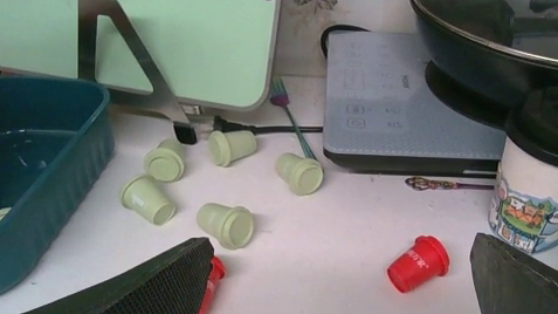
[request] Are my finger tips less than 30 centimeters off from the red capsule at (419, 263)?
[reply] yep
